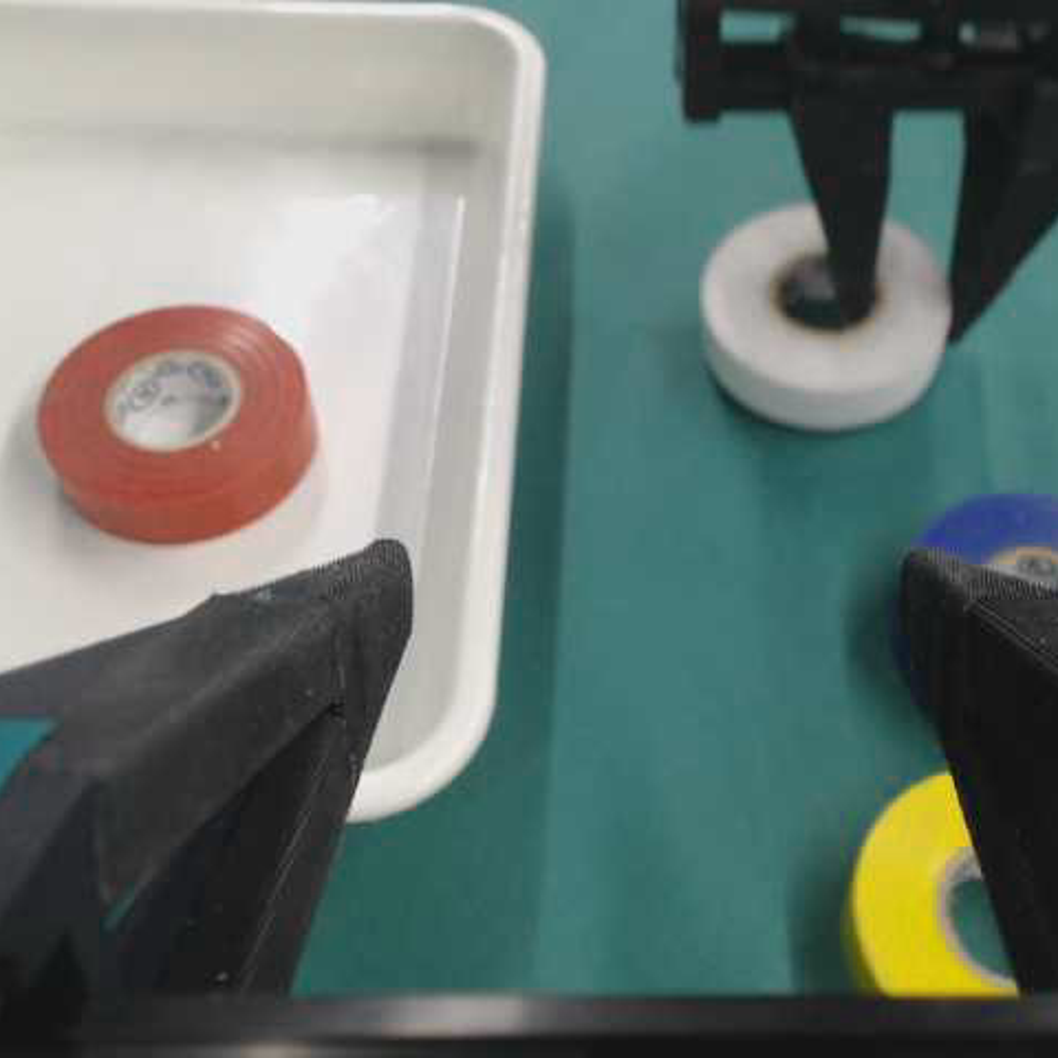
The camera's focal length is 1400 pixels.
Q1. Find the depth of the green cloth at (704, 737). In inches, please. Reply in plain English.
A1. The green cloth at (704, 737) has a depth from the camera of 14.3 in.

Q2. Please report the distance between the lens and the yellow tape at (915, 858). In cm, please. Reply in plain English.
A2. The yellow tape at (915, 858) appears at a camera distance of 32.7 cm.

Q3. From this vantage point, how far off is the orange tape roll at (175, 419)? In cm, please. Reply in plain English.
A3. The orange tape roll at (175, 419) has a depth from the camera of 41.1 cm.

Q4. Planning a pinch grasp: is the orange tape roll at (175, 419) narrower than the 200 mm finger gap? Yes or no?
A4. yes

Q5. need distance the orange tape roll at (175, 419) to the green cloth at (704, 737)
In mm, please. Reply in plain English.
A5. The actual distance between the orange tape roll at (175, 419) and the green cloth at (704, 737) is close to 182 mm.

